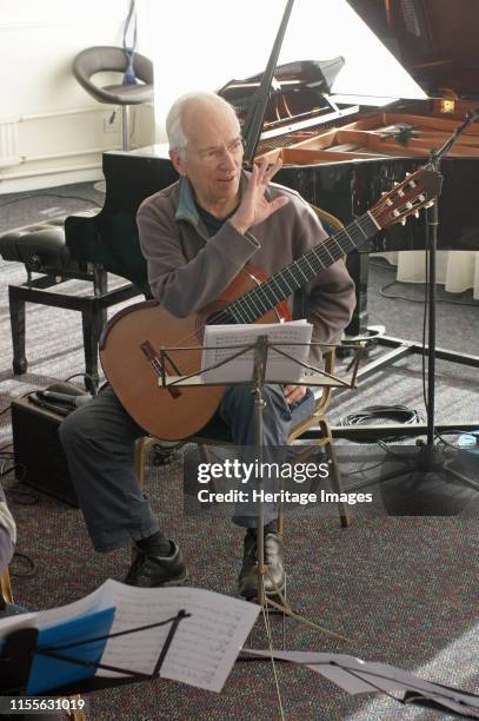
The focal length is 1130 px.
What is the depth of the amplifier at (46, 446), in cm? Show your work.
Endpoints: (14, 400), (76, 507)
Physical span ≈ 38.7 cm
Apparent span = √((76 - 14)² + (507 - 400)²) = 124 px
Distance = focal length × physical span / apparent span = 1130 × 38.7 / 124 = 352.7 cm
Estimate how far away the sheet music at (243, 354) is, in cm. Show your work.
Endpoints: (201, 351), (310, 351)
Physical span ≈ 23.8 cm
Apparent span = 310 - 201 = 109 px
Distance = focal length × physical span / apparent span = 1130 × 23.8 / 109 = 246.7 cm
